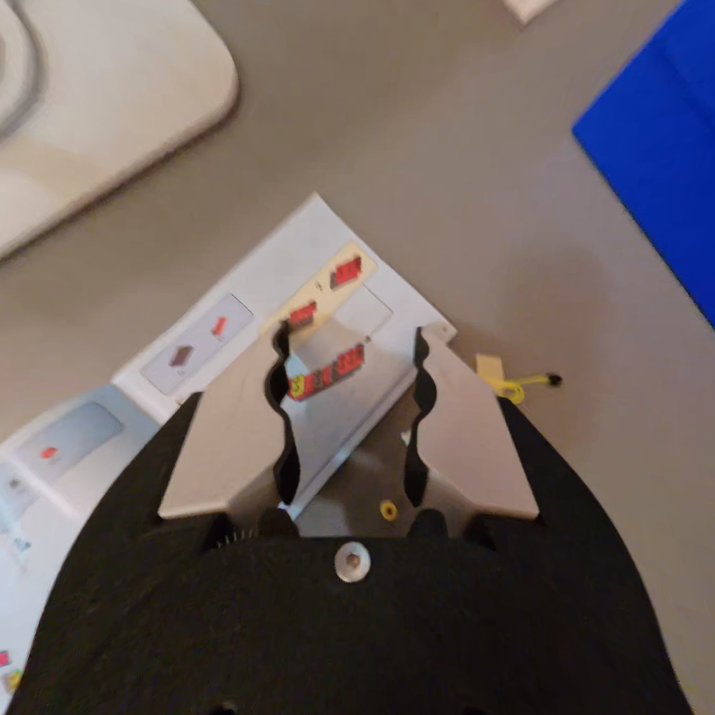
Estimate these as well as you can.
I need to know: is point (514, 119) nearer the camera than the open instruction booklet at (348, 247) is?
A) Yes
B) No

B)

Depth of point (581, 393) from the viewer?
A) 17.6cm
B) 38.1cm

A)

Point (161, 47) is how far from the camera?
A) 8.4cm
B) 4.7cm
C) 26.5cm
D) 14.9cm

D)

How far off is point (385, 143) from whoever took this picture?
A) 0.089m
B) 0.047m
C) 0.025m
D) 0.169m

D)

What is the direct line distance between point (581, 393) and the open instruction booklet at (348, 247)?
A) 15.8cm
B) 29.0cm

A)

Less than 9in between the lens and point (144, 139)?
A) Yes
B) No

A)

